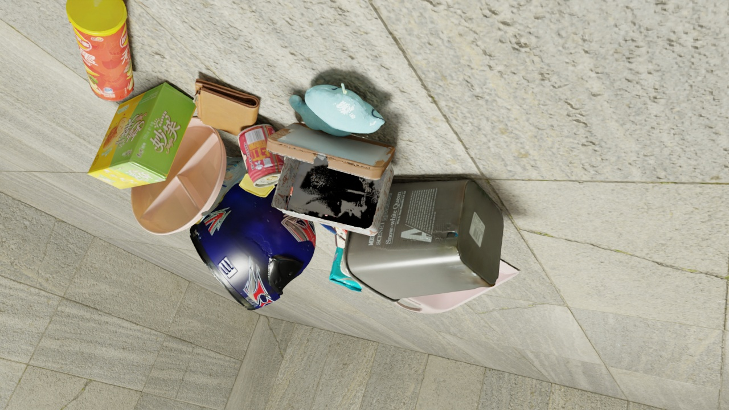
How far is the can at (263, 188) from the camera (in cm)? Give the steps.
Edges: (239, 184), (275, 186)
True size: about 6.9 cm
Size in the image = sqrt((275 - 239)^2 + (186 - 184)^2) = 36 px
Focal length: about 520 px
Distance = focal length * true size / size in the image = 520 * 6.9 / 36 = 99.7 cm
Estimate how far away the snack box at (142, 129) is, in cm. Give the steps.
Edges: (169, 83), (120, 189)
True size: about 21.0 cm
Size in the image = sqrt((169 - 120)^2 + (189 - 83)^2) = 117 px
Distance = focal length * true size / size in the image = 520 * 21.0 / 117 = 93.3 cm
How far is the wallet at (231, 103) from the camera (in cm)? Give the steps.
Edges: (194, 100), (257, 119)
True size: about 11.0 cm
Size in the image = sqrt((257 - 194)^2 + (119 - 100)^2) = 66 px
Distance = focal length * true size / size in the image = 520 * 11.0 / 66 = 86.7 cm
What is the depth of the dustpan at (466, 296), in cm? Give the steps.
Edges: (409, 310), (517, 269)
True size: about 27.3 cm
Size in the image = sqrt((517 - 409)^2 + (310 - 269)^2) = 116 px
Distance = focal length * true size / size in the image = 520 * 27.3 / 116 = 122.4 cm
